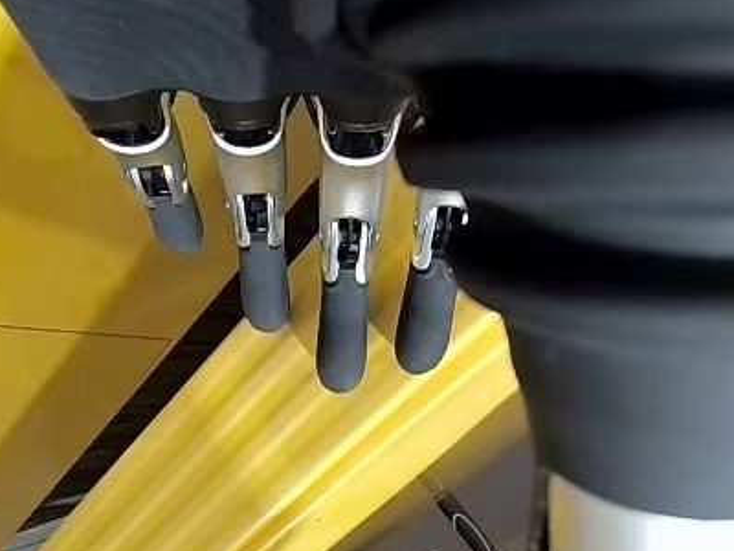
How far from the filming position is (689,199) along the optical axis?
0.05 m

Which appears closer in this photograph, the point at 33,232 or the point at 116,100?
the point at 116,100

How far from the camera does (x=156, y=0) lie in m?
0.07

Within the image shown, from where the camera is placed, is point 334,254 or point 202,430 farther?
point 202,430

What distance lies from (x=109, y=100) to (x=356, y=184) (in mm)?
46

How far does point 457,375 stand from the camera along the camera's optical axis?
14.3 centimetres

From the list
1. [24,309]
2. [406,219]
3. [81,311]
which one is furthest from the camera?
[81,311]

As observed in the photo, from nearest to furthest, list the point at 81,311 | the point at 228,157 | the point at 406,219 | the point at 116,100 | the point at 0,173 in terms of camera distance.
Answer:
the point at 116,100, the point at 228,157, the point at 406,219, the point at 0,173, the point at 81,311

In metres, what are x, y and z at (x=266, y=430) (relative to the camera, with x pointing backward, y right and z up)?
(-0.143, -0.026, -0.040)

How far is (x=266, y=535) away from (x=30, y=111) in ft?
1.16

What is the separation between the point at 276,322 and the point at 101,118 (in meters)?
0.06

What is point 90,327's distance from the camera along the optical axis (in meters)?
0.55

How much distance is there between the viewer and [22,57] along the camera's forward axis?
1.172ft

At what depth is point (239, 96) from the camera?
0.280ft

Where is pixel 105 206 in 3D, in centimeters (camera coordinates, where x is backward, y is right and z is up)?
(-47.0, -21.7, 5.7)

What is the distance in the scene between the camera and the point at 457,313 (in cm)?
13.5

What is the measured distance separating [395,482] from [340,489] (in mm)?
65

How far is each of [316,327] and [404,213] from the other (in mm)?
34

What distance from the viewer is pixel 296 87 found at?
8.4cm

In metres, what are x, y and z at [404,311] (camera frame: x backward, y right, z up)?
(-0.128, 0.008, -0.008)

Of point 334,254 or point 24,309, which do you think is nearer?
point 334,254

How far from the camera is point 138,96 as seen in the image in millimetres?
95

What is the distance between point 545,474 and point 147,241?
0.52m
